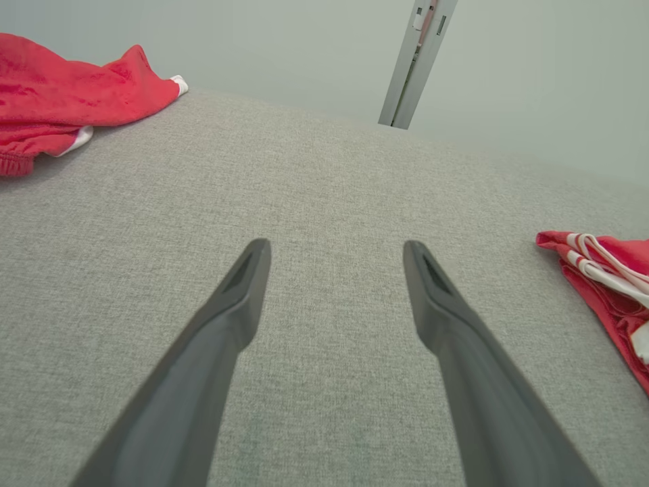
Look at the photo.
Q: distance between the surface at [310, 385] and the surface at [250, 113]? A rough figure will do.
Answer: 316 mm
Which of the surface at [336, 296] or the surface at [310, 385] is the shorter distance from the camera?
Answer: The surface at [310, 385]
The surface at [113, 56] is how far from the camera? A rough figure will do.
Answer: 671 mm
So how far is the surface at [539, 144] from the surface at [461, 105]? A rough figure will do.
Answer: 239 mm
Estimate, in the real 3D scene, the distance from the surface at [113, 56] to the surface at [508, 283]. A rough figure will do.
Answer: 842 mm
